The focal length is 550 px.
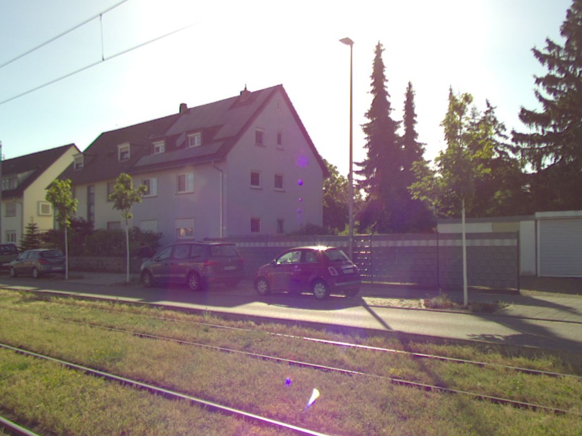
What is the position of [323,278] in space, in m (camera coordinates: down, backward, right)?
(1.65, -15.35, 0.90)

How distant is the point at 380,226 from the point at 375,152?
4358 mm

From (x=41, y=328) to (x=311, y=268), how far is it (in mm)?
7486

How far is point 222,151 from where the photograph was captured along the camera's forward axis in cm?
3356

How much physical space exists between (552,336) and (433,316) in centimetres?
330

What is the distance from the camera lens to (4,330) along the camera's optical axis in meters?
10.3

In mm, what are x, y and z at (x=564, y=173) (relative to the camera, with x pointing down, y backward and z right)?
(-2622, -33574, 16609)

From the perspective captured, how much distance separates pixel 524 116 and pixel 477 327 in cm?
3015

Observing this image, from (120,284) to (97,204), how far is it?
19892 mm

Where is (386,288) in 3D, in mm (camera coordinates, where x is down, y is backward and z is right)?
(2332, -18763, 3248)

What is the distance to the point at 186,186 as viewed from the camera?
35785 millimetres

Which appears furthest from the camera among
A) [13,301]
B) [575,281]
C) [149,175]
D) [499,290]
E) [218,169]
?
[149,175]

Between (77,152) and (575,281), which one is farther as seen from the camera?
(77,152)

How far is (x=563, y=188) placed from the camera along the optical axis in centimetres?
3159

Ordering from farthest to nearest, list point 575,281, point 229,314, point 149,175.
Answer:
point 149,175
point 575,281
point 229,314

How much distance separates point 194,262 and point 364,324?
368 inches

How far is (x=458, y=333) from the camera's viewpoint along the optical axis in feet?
31.6

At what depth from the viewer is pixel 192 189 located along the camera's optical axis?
35.0 metres

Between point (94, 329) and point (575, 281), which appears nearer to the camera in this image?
point (94, 329)

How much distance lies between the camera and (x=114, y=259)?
30427 millimetres

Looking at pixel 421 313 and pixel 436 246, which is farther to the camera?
pixel 436 246

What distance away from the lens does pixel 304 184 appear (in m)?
38.6

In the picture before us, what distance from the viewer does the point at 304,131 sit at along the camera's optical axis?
38.5 m
